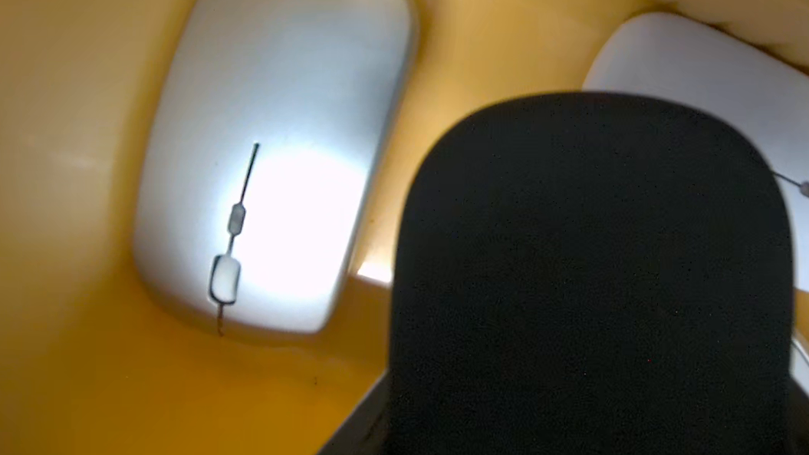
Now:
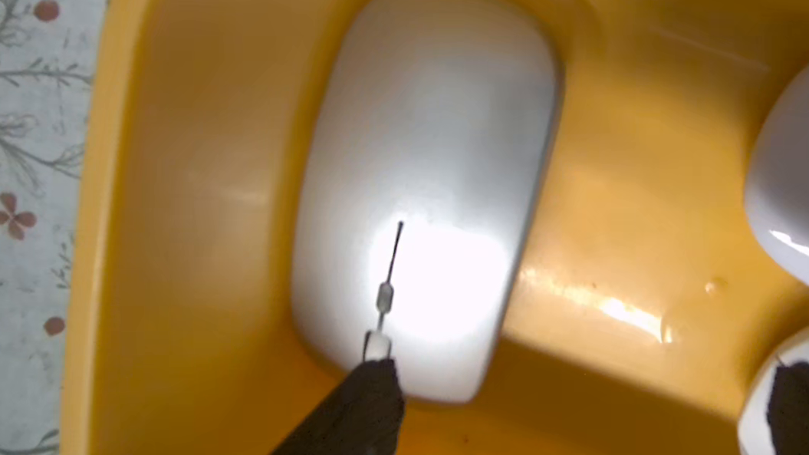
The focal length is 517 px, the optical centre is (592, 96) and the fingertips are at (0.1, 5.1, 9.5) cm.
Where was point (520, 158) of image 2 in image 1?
[374, 94]
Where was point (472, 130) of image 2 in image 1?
[331, 64]
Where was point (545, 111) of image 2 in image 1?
[399, 54]
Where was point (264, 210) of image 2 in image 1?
[108, 157]
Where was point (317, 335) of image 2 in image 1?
[161, 272]
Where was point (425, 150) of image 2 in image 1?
[282, 80]
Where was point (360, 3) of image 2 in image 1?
out of view
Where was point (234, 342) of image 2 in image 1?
[66, 281]
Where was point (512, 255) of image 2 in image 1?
[364, 180]
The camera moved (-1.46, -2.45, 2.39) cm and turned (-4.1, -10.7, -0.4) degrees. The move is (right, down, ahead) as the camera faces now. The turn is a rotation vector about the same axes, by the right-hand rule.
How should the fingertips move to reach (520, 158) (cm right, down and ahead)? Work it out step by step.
In image 1: (374, 94)
Lens distortion: small
Corrected for the turn = (374, 94) rotated by (4.1, 10.7, 0.4) degrees = (480, 57)
Disparity in y = 57 - 158 = -101 px
Pixels from centre = 57 - 96 = -39 px
Depth = (focal length * move down - pixels from centre * move ahead) / disparity = (517 * (-2.45) - (-39) * 2.39) / (-101) = (-1266.65 - (-93.21)) / (-101) = -1173.44 / (-101) = 11.6 cm
Right of the camera = (x - centre x) * depth / focal length = (520 - 592) * 11.6 / 517 = -1.6 cm
Down from the camera = (y - centre y) * depth / focal length = (158 - 96) * 11.6 / 517 = 1.4 cm
From the fingertips = (right, down, depth) - fingertips = (-1.6, 1.4, 11.6) - (0.1, 5.1, 9.5) = (-1.7, -3.7, 2.1) cm
Would closing now pinch that exact spot? no
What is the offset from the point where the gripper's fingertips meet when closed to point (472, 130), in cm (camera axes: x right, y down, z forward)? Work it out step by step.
In image 1: (331, 64)
Lens distortion: small
Corrected for the turn = (331, 64) rotated by (4.1, 10.7, 0.4) degrees = (442, 29)
Disparity in y = 29 - 130 = -101 px
Pixels from centre = 29 - 96 = -67 px
Depth = (focal length * move down - pixels from centre * move ahead) / disparity = (517 * (-2.45) - (-67) * 2.39) / (-101) = (-1266.65 - (-160.13)) / (-101) = -1106.52 / (-101) = 11.0 cm
Right of the camera = (x - centre x) * depth / focal length = (472 - 592) * 11.0 / 517 = -2.6 cm
Down from the camera = (y - centre y) * depth / focal length = (130 - 96) * 11.0 / 517 = 0.7 cm
From the fingertips = (right, down, depth) - fingertips = (-2.6, 0.7, 11.0) - (0.1, 5.1, 9.5) = (-2.7, -4.4, 1.5) cm
Would closing now pinch that exact spot? no
